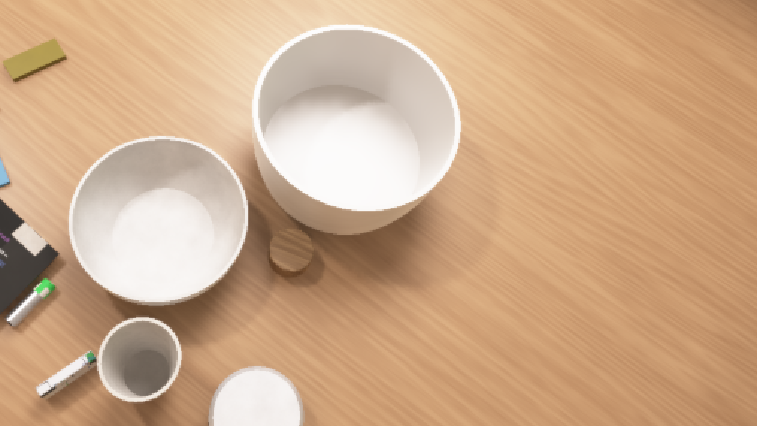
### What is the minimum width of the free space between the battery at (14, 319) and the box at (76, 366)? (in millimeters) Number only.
62

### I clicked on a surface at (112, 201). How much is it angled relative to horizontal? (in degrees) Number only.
43

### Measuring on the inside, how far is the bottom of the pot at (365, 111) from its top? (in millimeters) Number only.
96

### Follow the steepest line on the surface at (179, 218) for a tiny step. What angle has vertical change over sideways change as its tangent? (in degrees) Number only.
0

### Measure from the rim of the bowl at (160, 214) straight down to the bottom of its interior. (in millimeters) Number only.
57

